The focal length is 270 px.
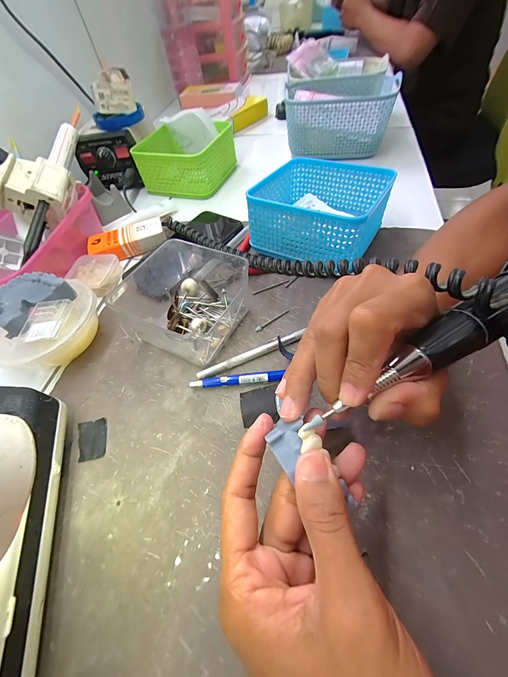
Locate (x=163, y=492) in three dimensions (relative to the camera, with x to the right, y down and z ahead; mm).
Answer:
(-66, 112, 199)

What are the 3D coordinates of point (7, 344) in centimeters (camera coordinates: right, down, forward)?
(-22.2, 0.6, 24.6)

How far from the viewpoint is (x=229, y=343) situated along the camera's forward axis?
26.8cm

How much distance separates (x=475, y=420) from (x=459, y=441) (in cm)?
2.3

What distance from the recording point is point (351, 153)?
450mm

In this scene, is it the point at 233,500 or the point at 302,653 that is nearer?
the point at 302,653

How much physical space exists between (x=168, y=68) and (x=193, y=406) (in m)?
0.912

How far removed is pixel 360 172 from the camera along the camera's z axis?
32.3 cm

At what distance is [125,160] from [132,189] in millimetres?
47

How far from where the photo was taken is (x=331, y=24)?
99.0 centimetres

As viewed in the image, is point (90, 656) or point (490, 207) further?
point (490, 207)

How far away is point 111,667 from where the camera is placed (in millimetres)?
152

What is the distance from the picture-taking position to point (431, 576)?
0.159 meters

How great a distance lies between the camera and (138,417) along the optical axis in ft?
0.769

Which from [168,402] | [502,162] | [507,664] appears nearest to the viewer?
[507,664]

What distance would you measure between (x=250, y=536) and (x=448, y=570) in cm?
12.6

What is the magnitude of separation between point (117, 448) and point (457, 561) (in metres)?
0.242

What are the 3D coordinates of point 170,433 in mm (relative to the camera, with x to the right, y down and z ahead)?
(-68, 78, 224)

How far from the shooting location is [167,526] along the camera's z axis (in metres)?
0.187

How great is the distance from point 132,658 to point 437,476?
21.4 centimetres

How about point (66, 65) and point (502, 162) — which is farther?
point (502, 162)

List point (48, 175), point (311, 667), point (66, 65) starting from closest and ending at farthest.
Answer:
point (311, 667) < point (48, 175) < point (66, 65)

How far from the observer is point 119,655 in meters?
0.154
